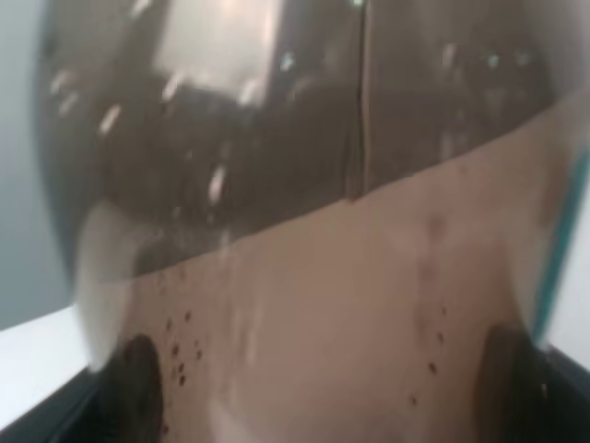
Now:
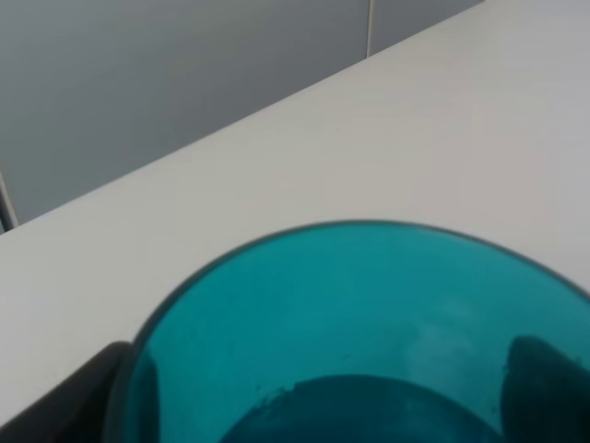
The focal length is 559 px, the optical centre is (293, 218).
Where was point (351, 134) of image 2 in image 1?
out of view
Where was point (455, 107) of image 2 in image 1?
out of view
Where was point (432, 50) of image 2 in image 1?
out of view
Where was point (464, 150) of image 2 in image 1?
out of view
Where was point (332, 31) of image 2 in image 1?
out of view
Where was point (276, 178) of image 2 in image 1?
out of view
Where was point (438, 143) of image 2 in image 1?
out of view
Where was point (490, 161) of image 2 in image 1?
out of view
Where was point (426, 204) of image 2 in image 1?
out of view
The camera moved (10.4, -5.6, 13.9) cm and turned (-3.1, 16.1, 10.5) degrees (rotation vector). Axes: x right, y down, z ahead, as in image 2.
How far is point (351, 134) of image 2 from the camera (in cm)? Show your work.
Same point in image 1: out of view, so can't triangulate
Depth ≈ 33.5 cm
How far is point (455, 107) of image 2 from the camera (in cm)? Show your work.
Same point in image 1: out of view, so can't triangulate
Depth ≈ 37.0 cm
